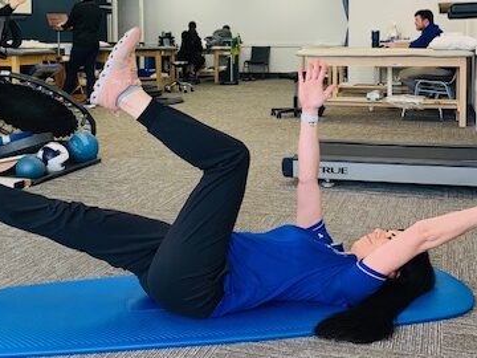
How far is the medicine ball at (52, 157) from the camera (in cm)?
439.8
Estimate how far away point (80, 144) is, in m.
4.68
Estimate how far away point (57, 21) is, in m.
9.75
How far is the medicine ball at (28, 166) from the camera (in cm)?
419.1
